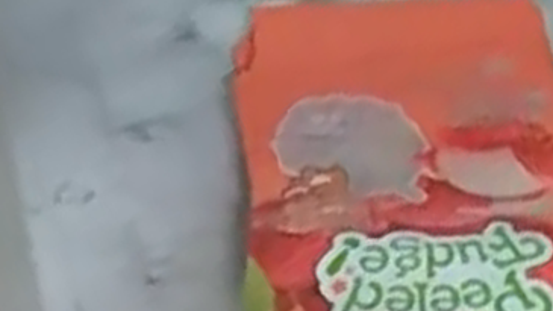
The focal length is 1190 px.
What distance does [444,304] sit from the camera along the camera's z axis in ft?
1.620

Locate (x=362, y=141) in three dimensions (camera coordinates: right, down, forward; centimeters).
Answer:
(4.2, -0.7, 58.4)

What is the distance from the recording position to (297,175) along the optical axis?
1.849ft

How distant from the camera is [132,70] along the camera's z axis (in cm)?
66.7

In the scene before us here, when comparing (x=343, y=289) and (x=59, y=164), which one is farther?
(x=59, y=164)

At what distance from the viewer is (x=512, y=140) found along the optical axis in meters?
0.580

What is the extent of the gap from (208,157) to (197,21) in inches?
4.37

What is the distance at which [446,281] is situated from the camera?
501 millimetres

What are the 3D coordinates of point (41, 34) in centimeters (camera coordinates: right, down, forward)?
(-13.5, -7.0, 68.3)

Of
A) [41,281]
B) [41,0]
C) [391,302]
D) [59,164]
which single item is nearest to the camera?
[391,302]

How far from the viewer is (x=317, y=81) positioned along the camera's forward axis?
2.035 ft

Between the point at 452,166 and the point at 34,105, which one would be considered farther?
the point at 34,105

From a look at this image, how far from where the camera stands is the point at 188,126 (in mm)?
644

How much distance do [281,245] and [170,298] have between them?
0.066 metres

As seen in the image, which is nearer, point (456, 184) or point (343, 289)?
point (343, 289)

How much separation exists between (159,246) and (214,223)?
1.15 inches

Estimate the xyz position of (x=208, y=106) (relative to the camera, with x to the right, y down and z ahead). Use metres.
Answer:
(-0.037, -0.027, 0.654)

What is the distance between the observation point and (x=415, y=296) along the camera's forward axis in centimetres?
49.8

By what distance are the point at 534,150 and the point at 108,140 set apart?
0.217 m

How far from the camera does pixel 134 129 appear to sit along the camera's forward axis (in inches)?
25.06

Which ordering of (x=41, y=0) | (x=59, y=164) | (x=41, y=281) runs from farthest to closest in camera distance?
(x=41, y=0), (x=59, y=164), (x=41, y=281)

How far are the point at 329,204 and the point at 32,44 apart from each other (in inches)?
8.83

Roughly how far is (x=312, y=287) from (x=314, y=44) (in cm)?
18.3
